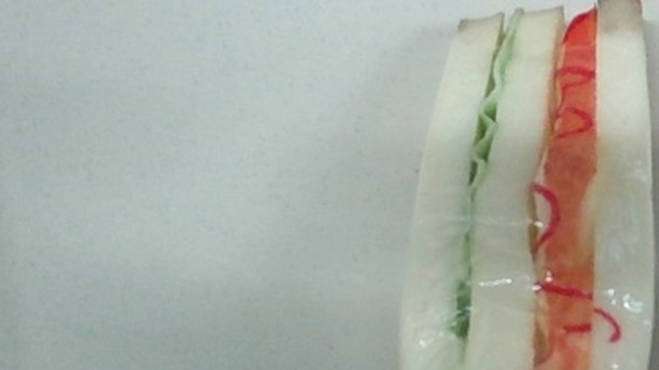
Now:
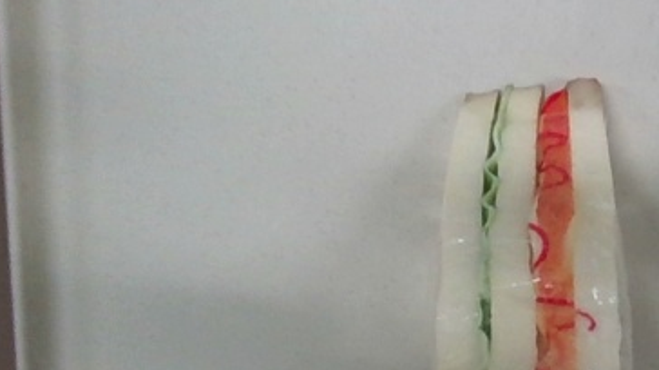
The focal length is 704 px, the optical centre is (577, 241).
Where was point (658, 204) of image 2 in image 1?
out of view
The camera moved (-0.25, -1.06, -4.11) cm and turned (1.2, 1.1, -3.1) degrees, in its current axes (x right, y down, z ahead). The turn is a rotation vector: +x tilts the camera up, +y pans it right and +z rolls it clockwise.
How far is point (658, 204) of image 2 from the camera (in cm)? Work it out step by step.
In image 1: out of view, so can't triangulate
Estimated depth ≈ 24.4 cm
